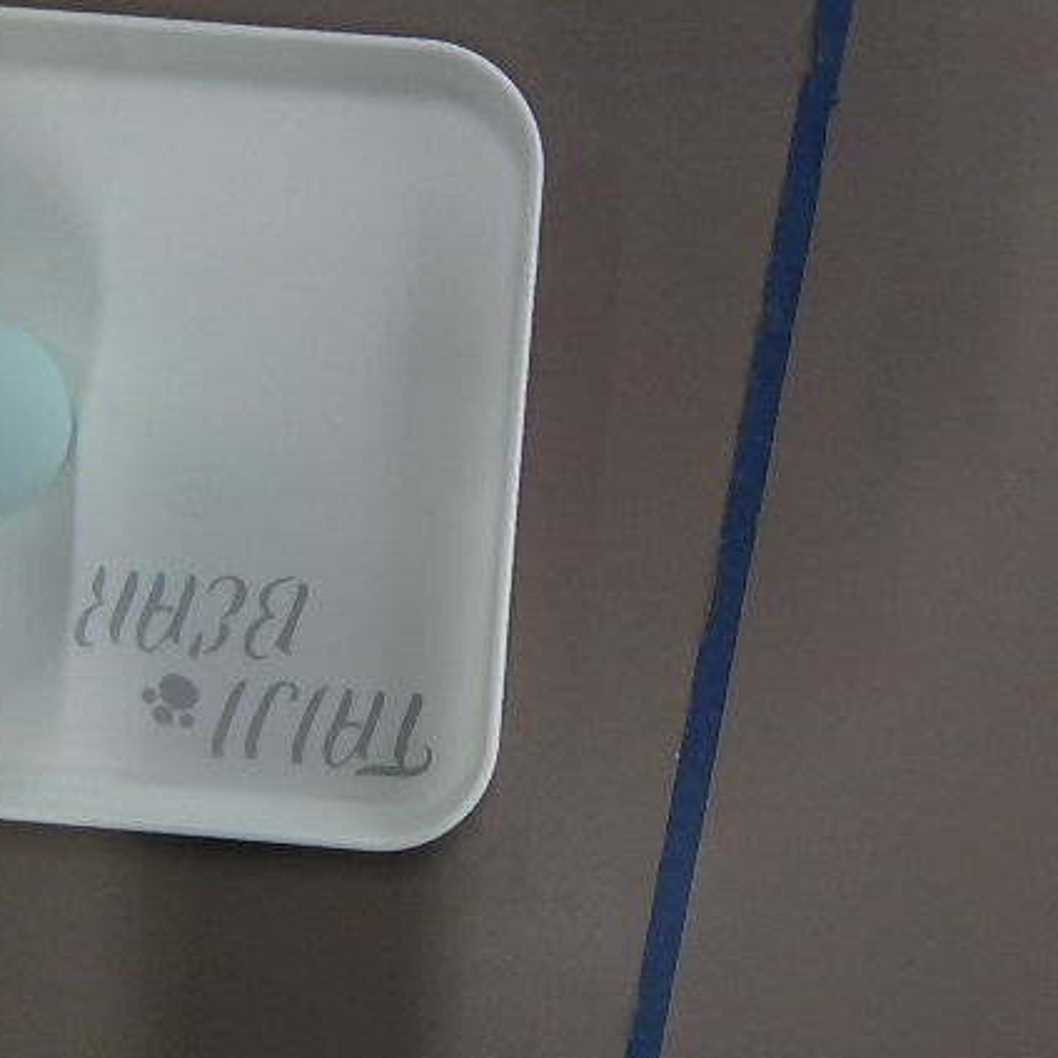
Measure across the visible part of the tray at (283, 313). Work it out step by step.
Physical span ≈ 22.7 cm
Opposite edges: (106, 828), (168, 22)
Span in the image = √((168 − 106)² + (828 − 22)²) = 808 px
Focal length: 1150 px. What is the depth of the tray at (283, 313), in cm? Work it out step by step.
Distance from the camera = focal length × physical span / span in the image = 1150 × 22.7 / 808 = 32.3 cm
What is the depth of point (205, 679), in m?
0.333
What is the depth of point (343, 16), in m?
0.319
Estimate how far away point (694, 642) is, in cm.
33.3
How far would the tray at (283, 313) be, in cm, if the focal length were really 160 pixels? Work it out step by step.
Distance from the camera = focal length × physical span / span in the image = 160 × 22.7 / 808 = 4.5 cm
